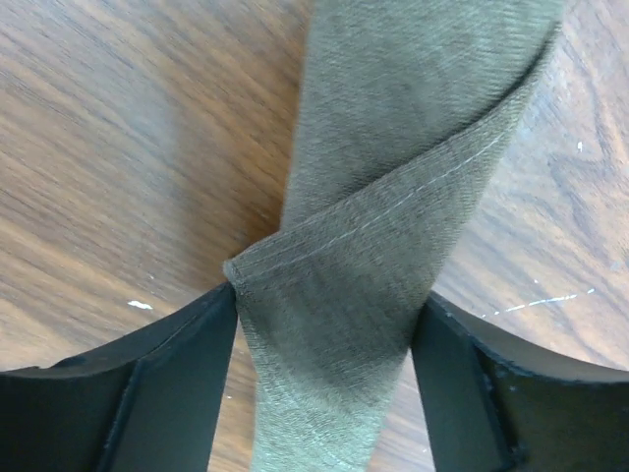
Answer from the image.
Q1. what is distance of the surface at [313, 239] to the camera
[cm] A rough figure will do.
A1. about 12 cm

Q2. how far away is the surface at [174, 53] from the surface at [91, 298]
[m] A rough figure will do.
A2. about 0.10 m

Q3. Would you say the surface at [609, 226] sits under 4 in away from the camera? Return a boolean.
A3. false

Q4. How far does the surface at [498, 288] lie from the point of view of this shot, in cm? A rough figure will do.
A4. about 15 cm

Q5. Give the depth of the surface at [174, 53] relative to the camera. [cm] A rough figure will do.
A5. about 10 cm

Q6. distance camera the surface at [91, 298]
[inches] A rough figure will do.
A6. about 6 in

